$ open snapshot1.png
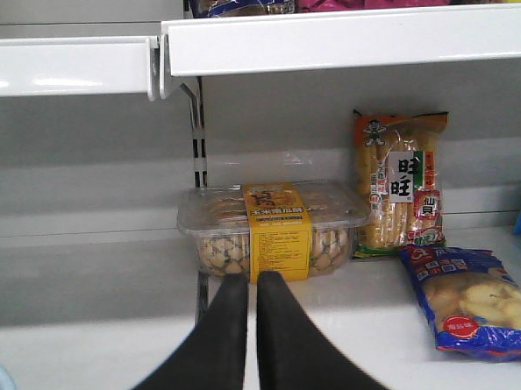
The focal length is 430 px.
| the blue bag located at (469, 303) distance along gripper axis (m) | 0.267 |
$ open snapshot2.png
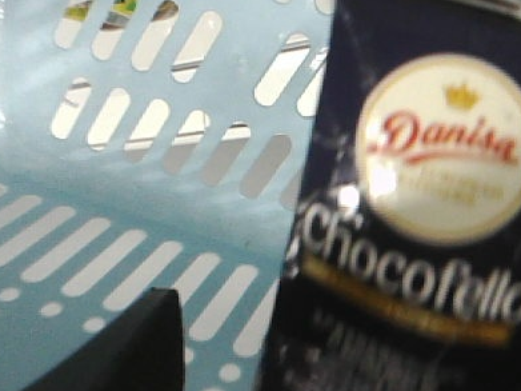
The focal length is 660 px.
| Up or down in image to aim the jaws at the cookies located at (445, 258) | up |
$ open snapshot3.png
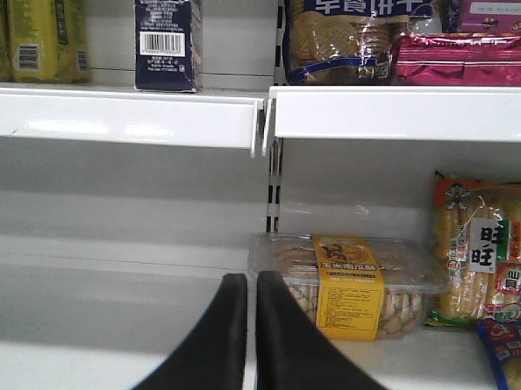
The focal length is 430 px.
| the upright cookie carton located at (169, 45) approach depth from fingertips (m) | 0.220 |
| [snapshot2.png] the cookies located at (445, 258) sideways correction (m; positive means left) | -0.013 |
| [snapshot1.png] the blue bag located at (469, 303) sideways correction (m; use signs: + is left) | -0.222 |
